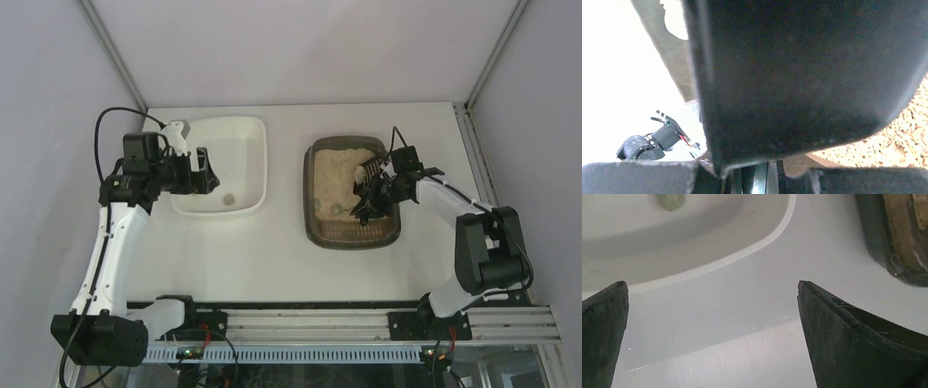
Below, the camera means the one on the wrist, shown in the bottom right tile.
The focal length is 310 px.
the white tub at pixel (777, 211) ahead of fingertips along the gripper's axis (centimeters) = 15.9
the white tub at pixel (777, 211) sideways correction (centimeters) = right: 6.8
